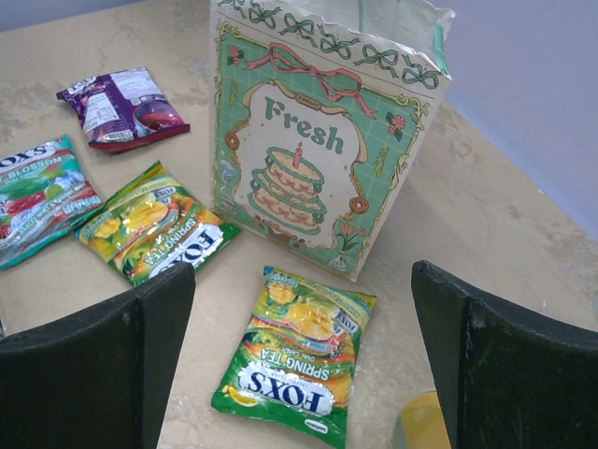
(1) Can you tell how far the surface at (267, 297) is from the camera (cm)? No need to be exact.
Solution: 40 centimetres
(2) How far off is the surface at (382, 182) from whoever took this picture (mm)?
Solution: 317 millimetres
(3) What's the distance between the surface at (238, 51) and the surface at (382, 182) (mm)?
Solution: 169 millimetres
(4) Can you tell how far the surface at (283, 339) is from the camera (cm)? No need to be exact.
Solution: 38 centimetres
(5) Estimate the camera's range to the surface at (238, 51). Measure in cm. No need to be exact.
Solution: 32 centimetres
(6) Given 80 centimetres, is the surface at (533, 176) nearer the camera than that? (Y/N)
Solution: Y
